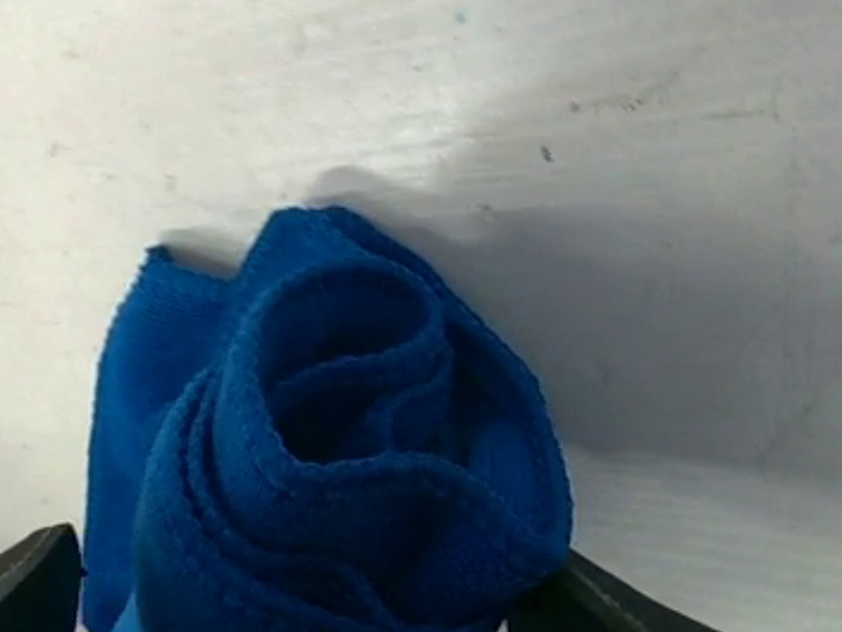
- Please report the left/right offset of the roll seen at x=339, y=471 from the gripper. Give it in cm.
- right 0.6 cm
